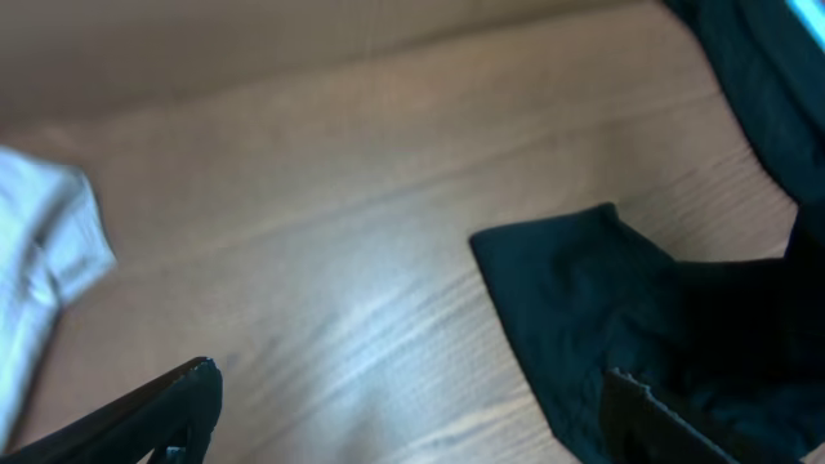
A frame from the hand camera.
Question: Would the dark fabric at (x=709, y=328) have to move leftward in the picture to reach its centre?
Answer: Yes

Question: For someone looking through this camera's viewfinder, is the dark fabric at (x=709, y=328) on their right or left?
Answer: Right

